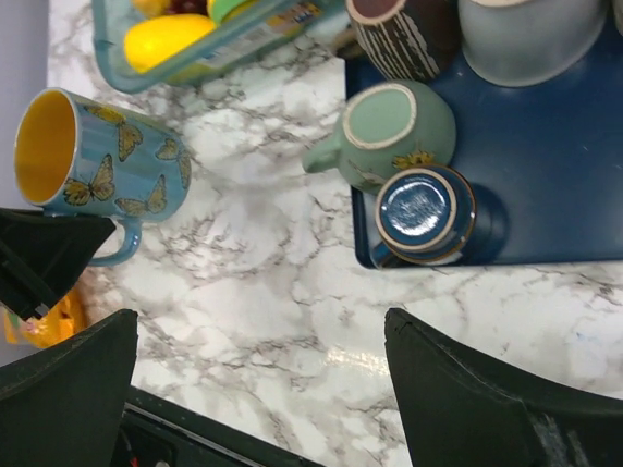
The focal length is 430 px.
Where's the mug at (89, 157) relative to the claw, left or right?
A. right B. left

B. left

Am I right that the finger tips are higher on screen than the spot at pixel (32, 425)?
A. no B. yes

B. yes

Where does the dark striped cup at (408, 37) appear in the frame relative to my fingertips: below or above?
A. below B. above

B. above

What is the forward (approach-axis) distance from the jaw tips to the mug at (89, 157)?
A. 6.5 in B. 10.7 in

A. 6.5 in

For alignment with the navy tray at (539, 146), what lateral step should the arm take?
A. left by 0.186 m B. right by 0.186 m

B. right by 0.186 m

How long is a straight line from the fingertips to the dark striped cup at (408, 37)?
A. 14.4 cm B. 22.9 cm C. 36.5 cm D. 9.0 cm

B. 22.9 cm

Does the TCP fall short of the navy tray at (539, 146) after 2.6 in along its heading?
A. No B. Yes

B. Yes

